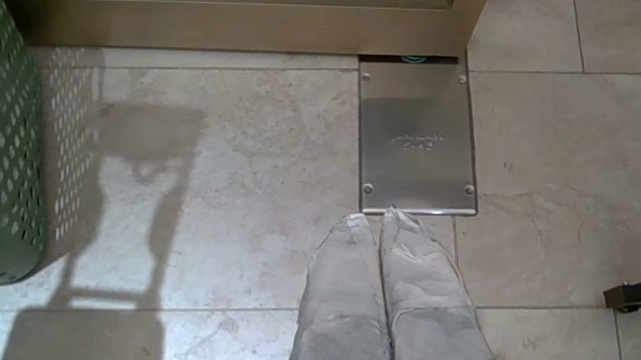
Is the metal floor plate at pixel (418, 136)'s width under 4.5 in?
No.
